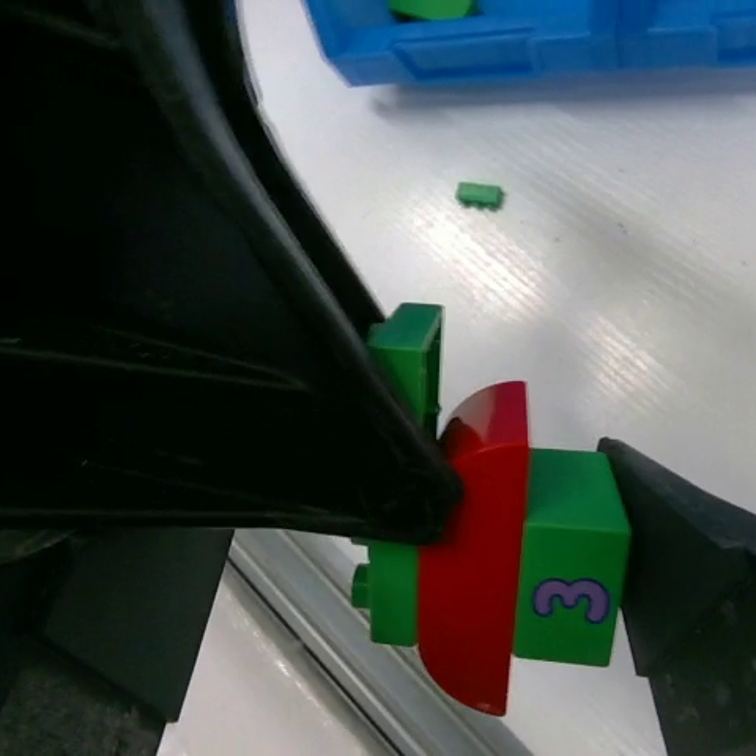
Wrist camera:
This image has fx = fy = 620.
**Question:** What's the depth to the green lego located at column 575, row 539?
**Answer:** approximately 111 mm

**Question:** What's the depth to the blue bin?
**Answer:** approximately 293 mm

**Question:** will need to grip the green lego located at column 575, row 539, how wide is it
**Answer:** approximately 19 mm

**Question:** What is the longest dimension of the green lego located at column 575, row 539?
**Answer:** approximately 42 mm

